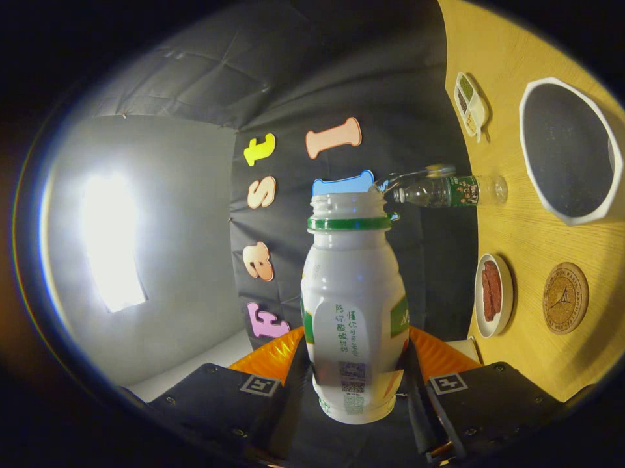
Which sits further from the lens, the uncapped white bottle at (352, 299) or the spot at pixel (354, 171)? Tell me briefly.

The spot at pixel (354, 171) sits farther back.

Measure how far the uncapped white bottle at (352, 299) and the spot at pixel (362, 401) are from each other. Use meters. Tell me briefly.

Close to 0.081 m.

Range to the spot at pixel (362, 401), in meters? Tell me briefly.

0.083 m or so.

